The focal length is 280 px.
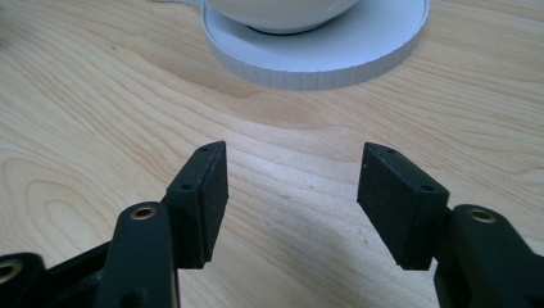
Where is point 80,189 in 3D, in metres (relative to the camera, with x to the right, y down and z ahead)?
(-0.108, 0.020, 0.157)

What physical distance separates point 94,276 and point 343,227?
0.329ft

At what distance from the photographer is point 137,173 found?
0.16 metres

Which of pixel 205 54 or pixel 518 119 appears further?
pixel 205 54

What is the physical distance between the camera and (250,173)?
0.15m

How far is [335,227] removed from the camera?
131mm

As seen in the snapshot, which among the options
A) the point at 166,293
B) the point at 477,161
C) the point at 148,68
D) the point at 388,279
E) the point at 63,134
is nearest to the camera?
the point at 166,293

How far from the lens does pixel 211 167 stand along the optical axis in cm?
8.4

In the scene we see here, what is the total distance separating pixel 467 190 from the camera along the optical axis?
0.13 metres

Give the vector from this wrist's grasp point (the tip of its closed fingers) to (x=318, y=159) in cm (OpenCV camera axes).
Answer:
(1.7, -0.3, 3.9)

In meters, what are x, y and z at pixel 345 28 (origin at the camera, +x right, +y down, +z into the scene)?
(0.050, -0.084, 0.187)

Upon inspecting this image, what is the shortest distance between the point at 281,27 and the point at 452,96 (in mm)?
111

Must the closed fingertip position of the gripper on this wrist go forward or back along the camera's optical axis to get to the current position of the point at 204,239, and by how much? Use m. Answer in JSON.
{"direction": "back", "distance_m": 0.037}

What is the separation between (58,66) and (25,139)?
0.07m

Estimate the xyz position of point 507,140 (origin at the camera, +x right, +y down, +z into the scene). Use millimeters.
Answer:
(125, -7, 146)

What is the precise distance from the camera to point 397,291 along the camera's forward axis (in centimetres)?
11.4

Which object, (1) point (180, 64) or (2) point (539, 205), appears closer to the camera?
(2) point (539, 205)

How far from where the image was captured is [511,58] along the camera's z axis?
178 mm

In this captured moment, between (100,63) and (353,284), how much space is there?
233mm

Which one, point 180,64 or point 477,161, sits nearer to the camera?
point 477,161

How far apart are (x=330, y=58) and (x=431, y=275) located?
0.418 feet

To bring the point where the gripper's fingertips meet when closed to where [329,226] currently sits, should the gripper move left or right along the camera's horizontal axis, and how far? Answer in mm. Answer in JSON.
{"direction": "right", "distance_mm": 18}

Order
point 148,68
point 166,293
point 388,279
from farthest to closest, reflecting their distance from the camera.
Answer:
1. point 148,68
2. point 388,279
3. point 166,293

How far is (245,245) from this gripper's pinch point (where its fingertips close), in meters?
0.05

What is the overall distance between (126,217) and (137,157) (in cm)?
11.0

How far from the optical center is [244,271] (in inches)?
4.91

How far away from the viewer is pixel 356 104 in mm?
169
